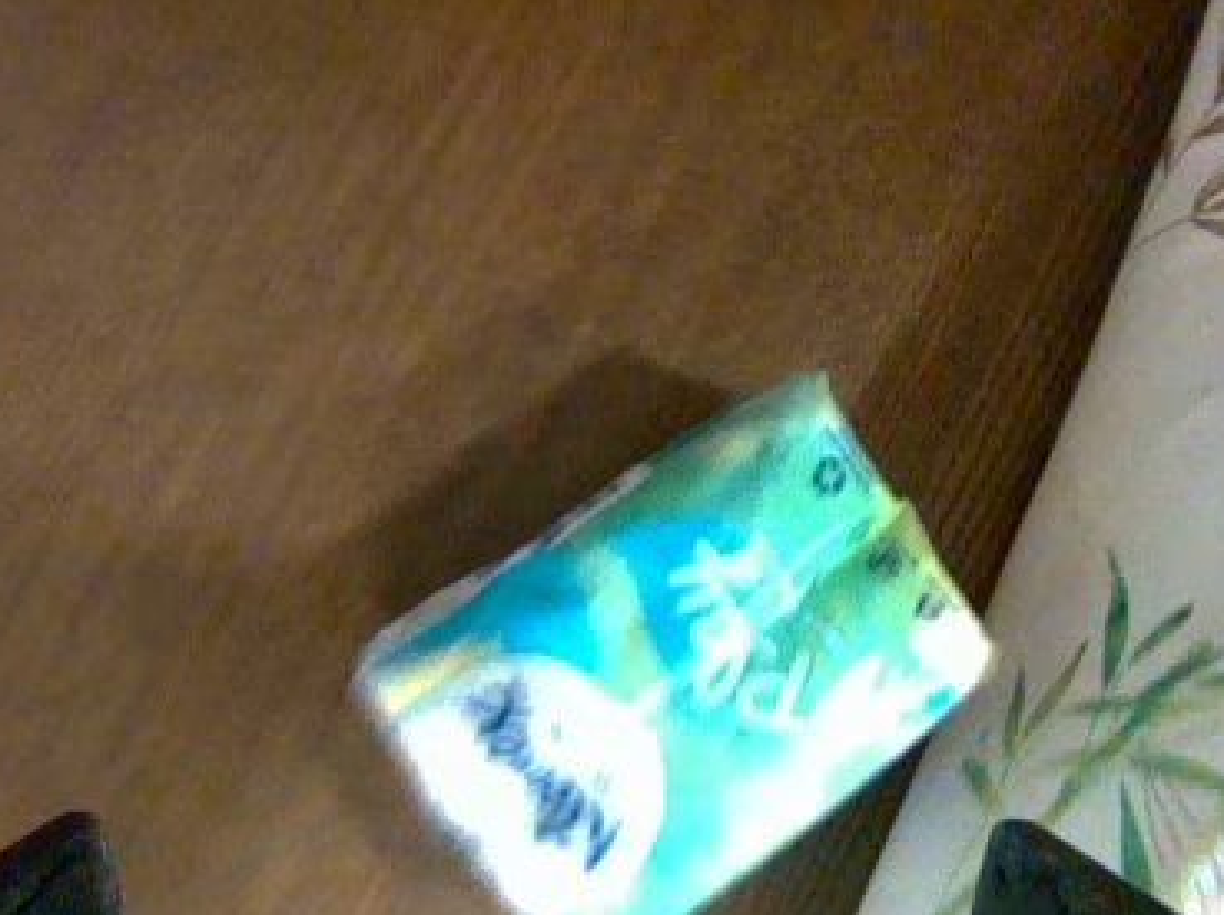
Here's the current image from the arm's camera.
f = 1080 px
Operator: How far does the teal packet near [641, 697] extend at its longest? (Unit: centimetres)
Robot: 7.7 cm.
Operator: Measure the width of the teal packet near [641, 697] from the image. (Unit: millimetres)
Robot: 52 mm.
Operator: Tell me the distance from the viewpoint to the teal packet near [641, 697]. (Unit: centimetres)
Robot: 14.1 cm.
